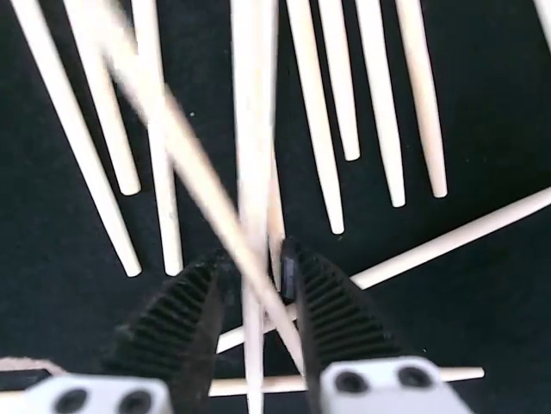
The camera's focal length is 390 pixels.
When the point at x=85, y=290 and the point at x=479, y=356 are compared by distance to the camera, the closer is the point at x=85, y=290.
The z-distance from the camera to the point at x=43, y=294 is 5.5 inches.
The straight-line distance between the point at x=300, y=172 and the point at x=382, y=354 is 2.5 inches.
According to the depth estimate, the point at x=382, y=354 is 3.4 inches from the camera.
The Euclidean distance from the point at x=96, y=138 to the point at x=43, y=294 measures 2.4 inches.
